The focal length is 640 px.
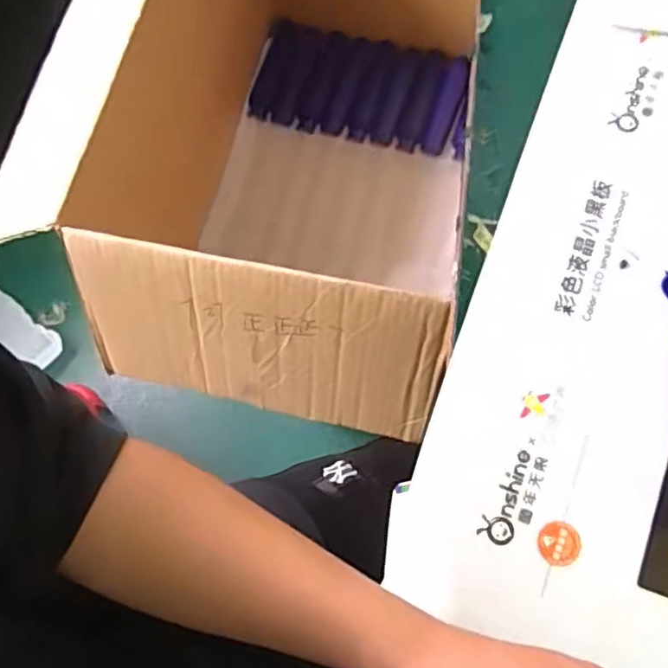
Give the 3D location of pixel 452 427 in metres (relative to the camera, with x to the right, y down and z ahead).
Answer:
(0.065, 0.052, 0.351)

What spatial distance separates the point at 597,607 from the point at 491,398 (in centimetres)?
12.0

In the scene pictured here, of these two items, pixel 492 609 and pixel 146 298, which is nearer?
pixel 492 609

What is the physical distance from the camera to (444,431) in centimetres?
35.0

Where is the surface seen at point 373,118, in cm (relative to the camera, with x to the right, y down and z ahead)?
(5.7, -30.6, 95.6)

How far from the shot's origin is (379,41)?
1.003m

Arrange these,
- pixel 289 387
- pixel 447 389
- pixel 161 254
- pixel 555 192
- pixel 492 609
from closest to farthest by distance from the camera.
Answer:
1. pixel 492 609
2. pixel 447 389
3. pixel 555 192
4. pixel 161 254
5. pixel 289 387

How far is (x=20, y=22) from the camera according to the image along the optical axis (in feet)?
4.677

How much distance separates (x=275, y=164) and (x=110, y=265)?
40.4 cm

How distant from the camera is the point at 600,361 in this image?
364 mm

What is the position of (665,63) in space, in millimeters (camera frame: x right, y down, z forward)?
(218, -176, 435)

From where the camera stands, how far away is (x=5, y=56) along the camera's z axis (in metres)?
1.411

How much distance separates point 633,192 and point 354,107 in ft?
2.077

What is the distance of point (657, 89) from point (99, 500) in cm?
41.8

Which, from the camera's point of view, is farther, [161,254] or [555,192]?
[161,254]

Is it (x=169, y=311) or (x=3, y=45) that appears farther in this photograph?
(x=3, y=45)

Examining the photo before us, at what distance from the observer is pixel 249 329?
0.586 m

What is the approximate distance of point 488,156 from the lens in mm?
417

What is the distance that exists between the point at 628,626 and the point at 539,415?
0.116 metres

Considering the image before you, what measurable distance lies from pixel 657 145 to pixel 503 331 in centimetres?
16.5

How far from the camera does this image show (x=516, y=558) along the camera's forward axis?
12.82 inches

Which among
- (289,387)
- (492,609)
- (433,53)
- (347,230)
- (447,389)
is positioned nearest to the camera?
(492,609)

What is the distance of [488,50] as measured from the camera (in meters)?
0.445
